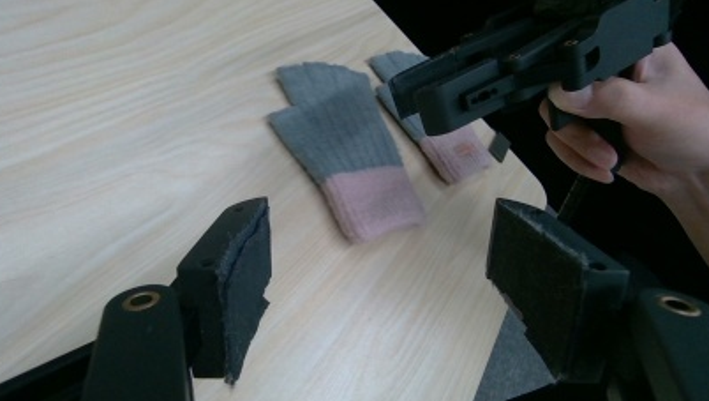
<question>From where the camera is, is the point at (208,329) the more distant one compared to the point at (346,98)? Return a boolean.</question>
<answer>False</answer>
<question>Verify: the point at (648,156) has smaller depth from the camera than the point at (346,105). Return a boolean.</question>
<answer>True</answer>
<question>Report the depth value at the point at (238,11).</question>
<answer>Around 0.318 meters.</answer>
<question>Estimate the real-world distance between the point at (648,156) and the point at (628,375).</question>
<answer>About 0.212 meters apart.</answer>
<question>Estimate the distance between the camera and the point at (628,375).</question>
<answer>Somewhere near 0.063 meters.</answer>
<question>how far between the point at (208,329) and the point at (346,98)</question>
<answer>About 0.279 meters, straight-line.</answer>
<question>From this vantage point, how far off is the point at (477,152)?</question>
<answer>Somewhere near 0.374 meters.</answer>
